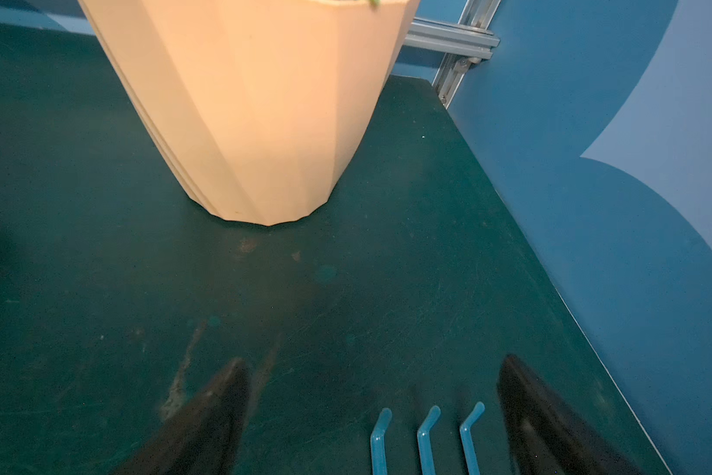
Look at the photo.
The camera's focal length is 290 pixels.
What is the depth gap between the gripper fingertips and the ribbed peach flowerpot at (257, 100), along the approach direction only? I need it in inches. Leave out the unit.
3.6
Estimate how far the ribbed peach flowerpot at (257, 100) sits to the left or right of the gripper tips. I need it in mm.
55 left
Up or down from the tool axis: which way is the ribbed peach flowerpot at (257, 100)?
up
